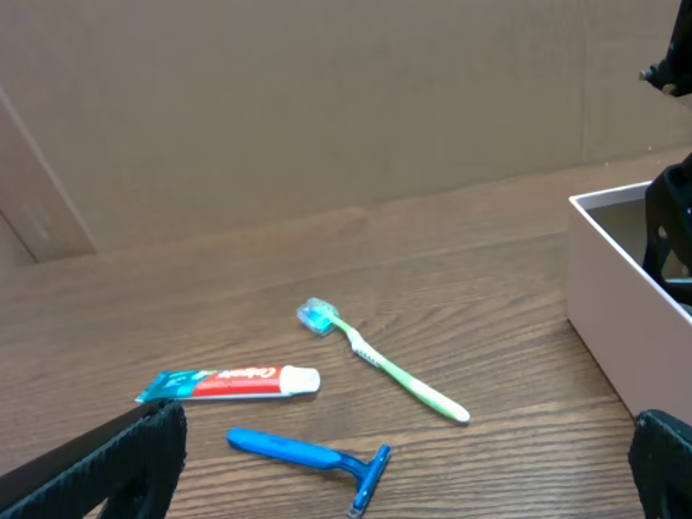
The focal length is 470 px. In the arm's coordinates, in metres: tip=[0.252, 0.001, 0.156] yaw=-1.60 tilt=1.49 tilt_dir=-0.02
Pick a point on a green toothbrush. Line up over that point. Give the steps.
Green toothbrush: at (320, 316)
Where the gripper would land: below the picture
Gap right in the picture: about -0.100 m
Gap up in the picture: about 0.258 m
Picture right, in the arm's axes = (cos(yaw), sin(yaw)) = (cos(-1.60), sin(-1.60)) = (-0.029, -1.000)
Picture up, in the arm's axes = (-sin(yaw), cos(yaw)) = (1.000, -0.029)
Move = gap right * picture right + gap up * picture up = -0.100 * (-0.029, -1.000) + 0.258 * (1.000, -0.029) = (0.261, 0.093) m
Goal = tip + move = (0.252, 0.001) + (0.261, 0.093) = (0.513, 0.094) m
Distance to move = sqrt(0.261^2 + 0.093^2) = 0.277 m
Lined up to begin with (within 0.02 m)? 0.277 >= 0.02, so no
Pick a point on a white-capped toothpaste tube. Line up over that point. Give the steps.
White-capped toothpaste tube: at (271, 381)
Where the gripper would land: below the picture
Gap right in the picture: about -0.122 m
Gap up in the picture: about 0.181 m
Picture right, in the arm's axes = (cos(yaw), sin(yaw)) = (cos(-1.60), sin(-1.60)) = (-0.029, -1.000)
Picture up, in the arm's axes = (-sin(yaw), cos(yaw)) = (1.000, -0.029)
Move = gap right * picture right + gap up * picture up = -0.122 * (-0.029, -1.000) + 0.181 * (1.000, -0.029) = (0.185, 0.117) m
Goal = tip + move = (0.252, 0.001) + (0.185, 0.117) = (0.437, 0.118) m
Distance to move = sqrt(0.185^2 + 0.117^2) = 0.219 m
Lined up to begin with (within 0.02 m)? 0.219 >= 0.02, so no
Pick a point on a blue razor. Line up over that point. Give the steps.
Blue razor: at (284, 449)
Where the gripper would land: below the picture
Gap right in the picture: about -0.100 m
Gap up in the picture: about 0.123 m
Picture right, in the arm's axes = (cos(yaw), sin(yaw)) = (cos(-1.60), sin(-1.60)) = (-0.029, -1.000)
Picture up, in the arm's axes = (-sin(yaw), cos(yaw)) = (1.000, -0.029)
Move = gap right * picture right + gap up * picture up = -0.100 * (-0.029, -1.000) + 0.123 * (1.000, -0.029) = (0.126, 0.096) m
Goal = tip + move = (0.252, 0.001) + (0.126, 0.096) = (0.378, 0.097) m
Distance to move = sqrt(0.126^2 + 0.096^2) = 0.158 m
Lined up to begin with (within 0.02 m)? 0.158 >= 0.02, so no
